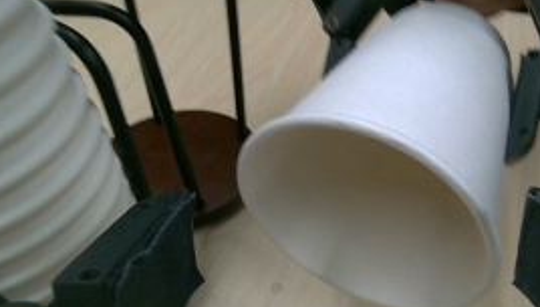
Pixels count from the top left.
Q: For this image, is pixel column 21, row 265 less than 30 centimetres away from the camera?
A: Yes
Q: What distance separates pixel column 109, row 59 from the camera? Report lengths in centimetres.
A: Looks like 42.5 centimetres.
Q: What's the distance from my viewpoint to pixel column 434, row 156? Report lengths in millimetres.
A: It's about 96 millimetres away.
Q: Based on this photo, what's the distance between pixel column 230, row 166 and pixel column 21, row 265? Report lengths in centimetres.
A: Somewhere around 15.1 centimetres.
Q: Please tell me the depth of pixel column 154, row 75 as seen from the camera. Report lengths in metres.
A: Pixel column 154, row 75 sits about 0.199 metres away.
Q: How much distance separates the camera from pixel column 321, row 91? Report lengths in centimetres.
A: Roughly 12.4 centimetres.
